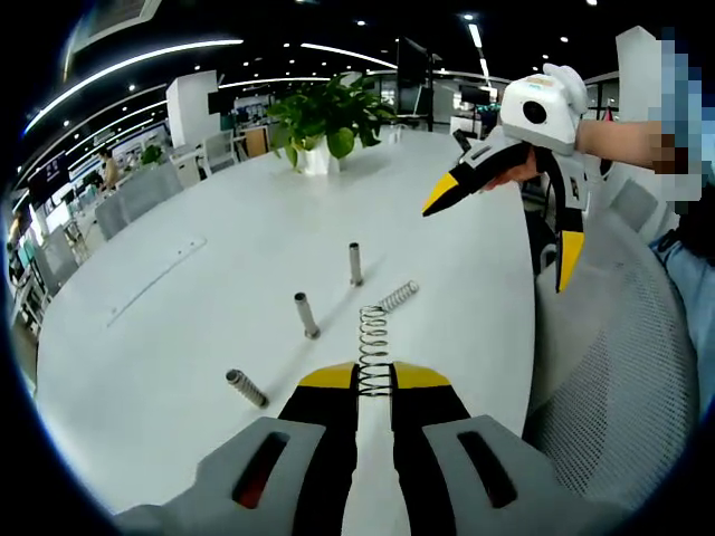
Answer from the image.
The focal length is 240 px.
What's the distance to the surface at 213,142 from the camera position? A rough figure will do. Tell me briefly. It's 225 cm away.
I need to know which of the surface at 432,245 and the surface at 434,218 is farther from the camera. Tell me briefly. The farther one is the surface at 434,218.
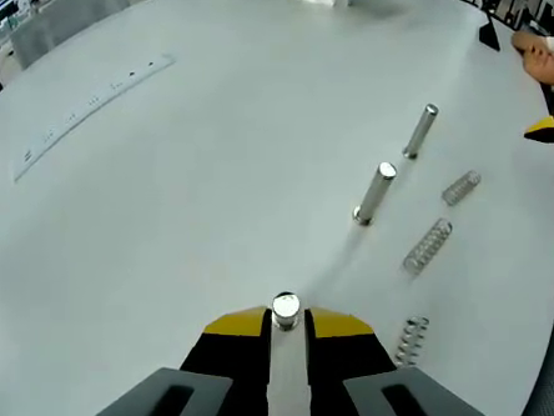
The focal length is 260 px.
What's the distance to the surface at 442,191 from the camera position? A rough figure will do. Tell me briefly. It's 21 cm away.
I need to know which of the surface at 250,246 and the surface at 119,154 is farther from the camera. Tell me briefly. The farther one is the surface at 119,154.
